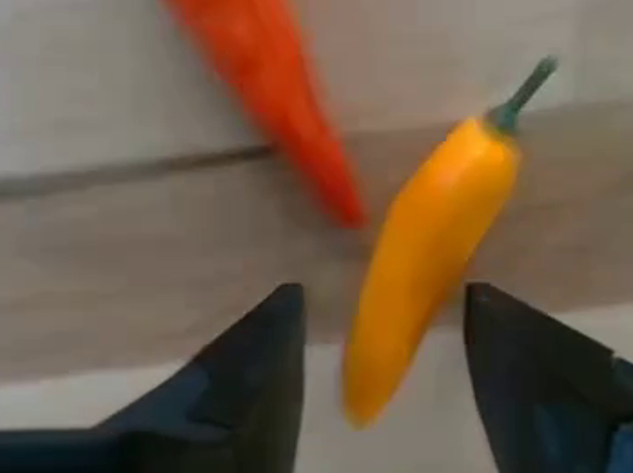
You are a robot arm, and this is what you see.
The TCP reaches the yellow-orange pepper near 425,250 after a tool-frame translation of 0.2 centimetres right, 1.8 centimetres up and 1.3 centimetres back.
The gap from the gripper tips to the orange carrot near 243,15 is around 5.9 centimetres.
